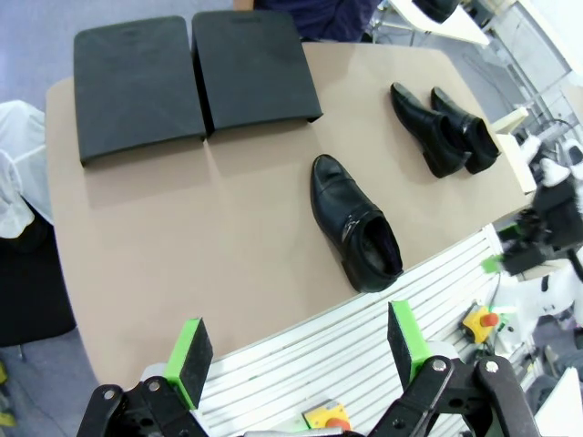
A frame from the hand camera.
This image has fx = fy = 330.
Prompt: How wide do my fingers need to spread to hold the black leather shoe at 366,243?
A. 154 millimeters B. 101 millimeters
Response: B

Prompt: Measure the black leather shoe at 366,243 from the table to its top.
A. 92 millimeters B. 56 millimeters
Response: A

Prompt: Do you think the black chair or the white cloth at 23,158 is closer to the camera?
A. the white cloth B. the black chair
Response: A

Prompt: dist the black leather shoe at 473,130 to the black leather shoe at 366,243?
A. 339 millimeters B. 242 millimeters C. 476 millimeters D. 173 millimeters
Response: C

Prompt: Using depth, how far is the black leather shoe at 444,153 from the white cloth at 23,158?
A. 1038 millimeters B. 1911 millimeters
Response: A

